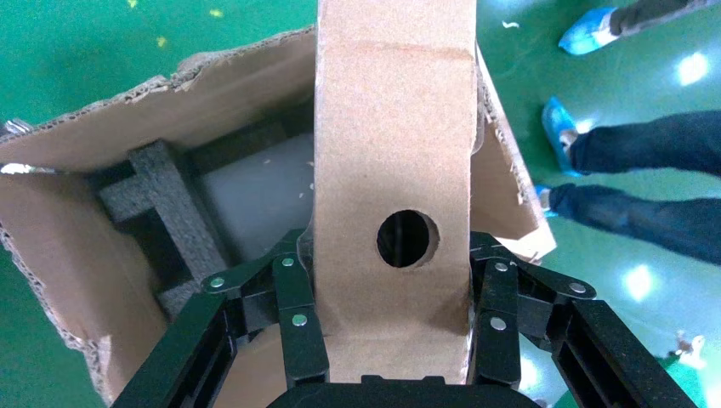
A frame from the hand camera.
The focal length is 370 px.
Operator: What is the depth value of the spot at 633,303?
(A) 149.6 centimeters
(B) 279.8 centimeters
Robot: A
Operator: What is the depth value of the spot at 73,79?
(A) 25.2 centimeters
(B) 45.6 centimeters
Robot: B
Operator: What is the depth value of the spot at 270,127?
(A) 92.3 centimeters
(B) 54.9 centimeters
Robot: B
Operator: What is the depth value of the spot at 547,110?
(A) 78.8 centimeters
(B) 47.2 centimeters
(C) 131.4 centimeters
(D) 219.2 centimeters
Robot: C
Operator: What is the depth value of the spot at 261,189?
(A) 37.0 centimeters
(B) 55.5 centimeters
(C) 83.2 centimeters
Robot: B
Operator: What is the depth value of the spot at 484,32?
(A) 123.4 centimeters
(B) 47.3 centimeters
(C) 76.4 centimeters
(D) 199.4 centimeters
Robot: A
